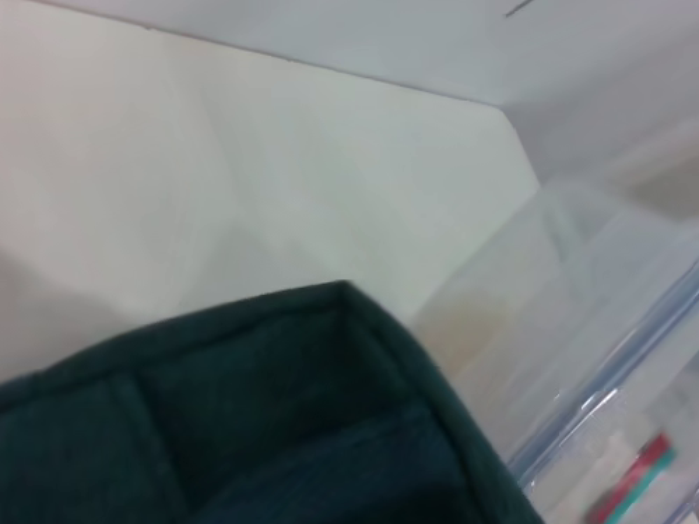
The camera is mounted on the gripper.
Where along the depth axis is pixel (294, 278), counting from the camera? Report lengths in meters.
About 0.516 meters.

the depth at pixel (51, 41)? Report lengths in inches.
About 17.1 inches.

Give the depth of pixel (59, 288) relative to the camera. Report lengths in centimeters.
About 37.9 centimeters.

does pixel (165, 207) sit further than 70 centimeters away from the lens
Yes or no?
No.

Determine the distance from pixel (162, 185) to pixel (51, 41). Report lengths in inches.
About 3.6 inches.

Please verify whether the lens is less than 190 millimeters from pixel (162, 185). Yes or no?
No.

